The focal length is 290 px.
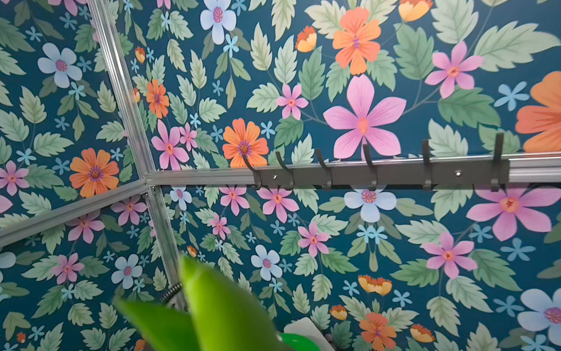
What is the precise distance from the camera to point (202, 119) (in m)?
0.652

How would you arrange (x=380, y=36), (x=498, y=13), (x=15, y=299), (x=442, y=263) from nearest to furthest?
(x=498, y=13) < (x=380, y=36) < (x=442, y=263) < (x=15, y=299)

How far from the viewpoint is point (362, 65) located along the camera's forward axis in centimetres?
47.5

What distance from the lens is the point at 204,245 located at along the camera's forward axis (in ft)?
2.576

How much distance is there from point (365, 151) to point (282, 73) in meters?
0.209

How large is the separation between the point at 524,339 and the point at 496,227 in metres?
0.175

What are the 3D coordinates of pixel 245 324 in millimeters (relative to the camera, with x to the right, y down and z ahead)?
(-10, 40, 80)

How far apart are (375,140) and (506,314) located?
32.1cm

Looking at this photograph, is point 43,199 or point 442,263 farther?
point 43,199

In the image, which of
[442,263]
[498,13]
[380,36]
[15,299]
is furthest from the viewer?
[15,299]

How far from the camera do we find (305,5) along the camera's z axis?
0.487 metres

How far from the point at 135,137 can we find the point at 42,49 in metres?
0.253

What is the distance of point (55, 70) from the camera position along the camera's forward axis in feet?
2.052

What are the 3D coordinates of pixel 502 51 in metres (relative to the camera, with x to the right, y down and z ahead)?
(0.270, -0.139, 0.399)

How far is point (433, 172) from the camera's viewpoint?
0.436 metres

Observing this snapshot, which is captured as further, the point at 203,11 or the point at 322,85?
the point at 203,11

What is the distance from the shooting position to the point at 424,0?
0.419m

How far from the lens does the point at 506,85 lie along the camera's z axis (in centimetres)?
40.6

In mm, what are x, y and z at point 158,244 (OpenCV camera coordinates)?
(-374, 197, 846)

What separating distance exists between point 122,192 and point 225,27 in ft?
1.516

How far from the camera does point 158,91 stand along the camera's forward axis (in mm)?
694

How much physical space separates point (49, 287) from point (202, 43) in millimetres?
609

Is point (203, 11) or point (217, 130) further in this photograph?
point (217, 130)
